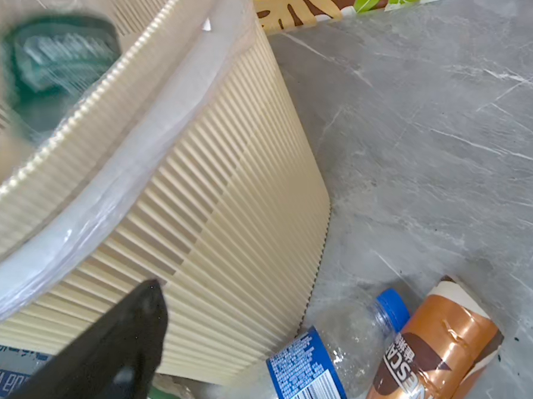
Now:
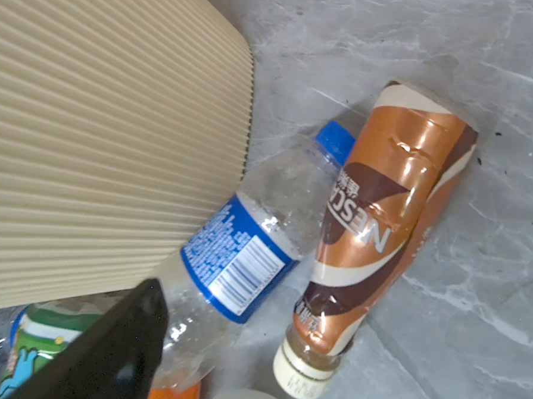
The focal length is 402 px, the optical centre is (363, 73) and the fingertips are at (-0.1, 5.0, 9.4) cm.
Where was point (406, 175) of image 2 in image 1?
[449, 356]
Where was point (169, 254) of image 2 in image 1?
[254, 363]
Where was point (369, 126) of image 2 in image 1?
[425, 306]
